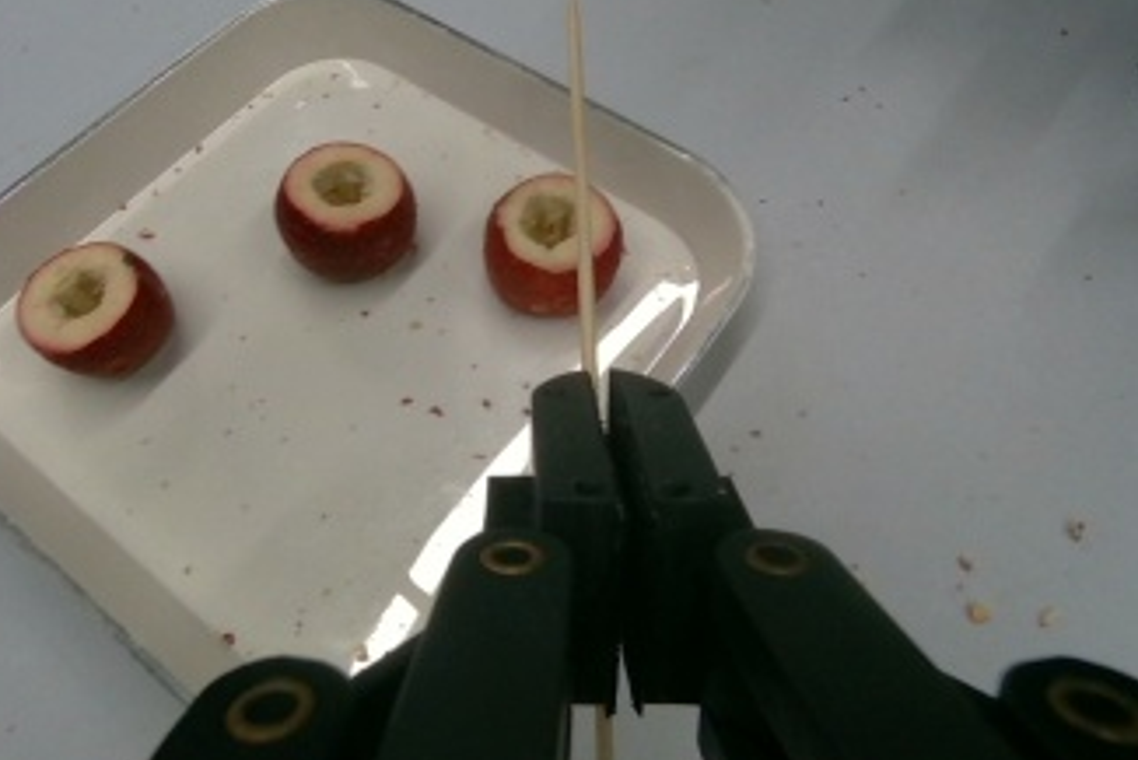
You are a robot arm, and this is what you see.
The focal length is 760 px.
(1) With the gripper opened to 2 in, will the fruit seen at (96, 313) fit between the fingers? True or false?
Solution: true
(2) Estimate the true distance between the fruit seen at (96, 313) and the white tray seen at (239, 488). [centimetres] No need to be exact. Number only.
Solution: 5
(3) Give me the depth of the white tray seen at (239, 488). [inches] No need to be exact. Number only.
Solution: 6
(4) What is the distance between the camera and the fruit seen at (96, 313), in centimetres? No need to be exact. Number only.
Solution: 16
